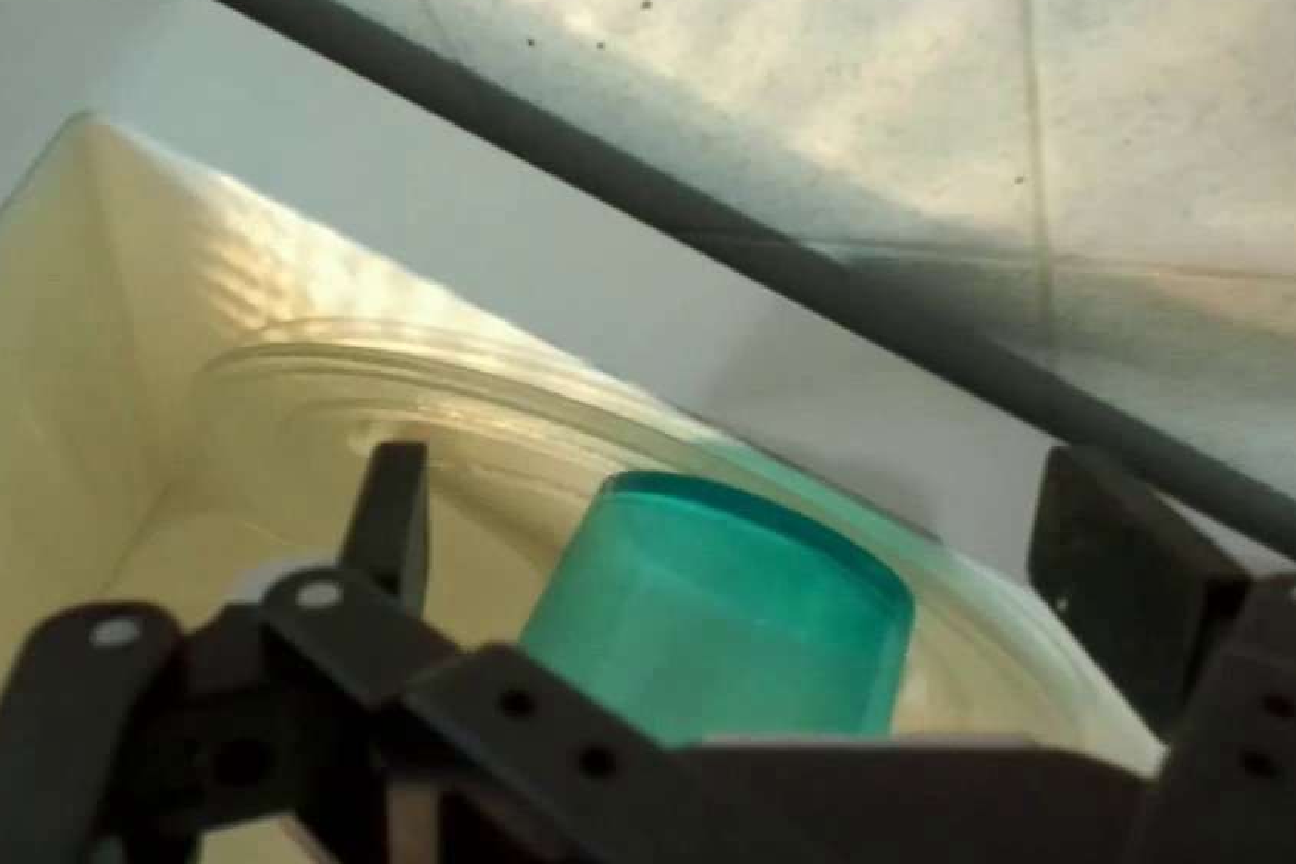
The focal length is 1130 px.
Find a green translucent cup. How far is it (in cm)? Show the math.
Position in the image: (721, 616)
Edges: (569, 548), (892, 709)
Size in pixels = √((892 - 569)² + (709 - 548)²) = 361 px
Physical size ≈ 6.4 cm
Distance = focal length · physical size / size in pixels = 1130 · 6.4 / 361 = 20.0 cm
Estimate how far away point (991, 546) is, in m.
0.205
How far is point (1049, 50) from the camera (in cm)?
16.7
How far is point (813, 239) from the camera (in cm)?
22.6
